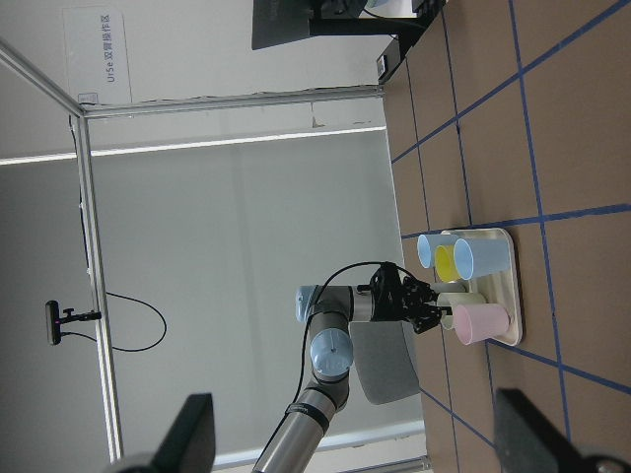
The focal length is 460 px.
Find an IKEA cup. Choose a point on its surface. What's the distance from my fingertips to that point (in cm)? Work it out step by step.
Where the fingertips would meet: at (351, 401), depth ≈ 16.0 cm
IKEA cup: at (480, 256), depth ≈ 80.7 cm
Forward = object depth − fingertip depth = 80.7 − 16.0 = 64.7 cm
Right of the fingertips ≈ 27.5 cm
Down from the fingertips ≈ -2.2 cm
Total distance = √(forward² + right² + down²) = √(64.7² + 27.5² + (-2.2)²) = 70.3 cm
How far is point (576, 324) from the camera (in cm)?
68.5
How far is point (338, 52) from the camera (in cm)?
266.0
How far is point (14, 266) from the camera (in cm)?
243.4
